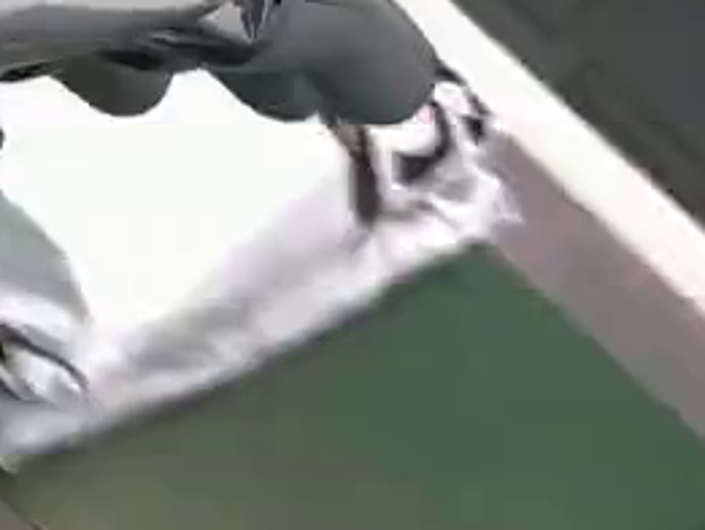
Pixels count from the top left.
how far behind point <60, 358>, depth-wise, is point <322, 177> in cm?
11.4

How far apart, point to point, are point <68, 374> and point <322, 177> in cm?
15.6

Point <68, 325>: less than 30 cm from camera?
no

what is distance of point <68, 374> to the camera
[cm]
38.2

